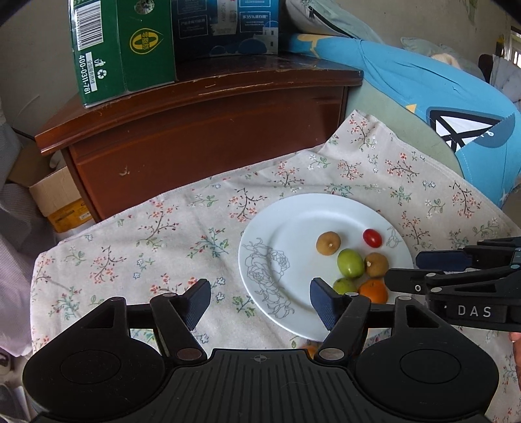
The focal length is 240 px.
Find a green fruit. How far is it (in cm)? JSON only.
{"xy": [350, 262], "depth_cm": 24.0}
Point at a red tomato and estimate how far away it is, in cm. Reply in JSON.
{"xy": [371, 237], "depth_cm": 27.3}
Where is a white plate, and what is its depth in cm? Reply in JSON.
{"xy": [279, 259], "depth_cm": 26.9}
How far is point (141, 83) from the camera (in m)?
0.210
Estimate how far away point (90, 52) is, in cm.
15.7
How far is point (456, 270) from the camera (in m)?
0.157
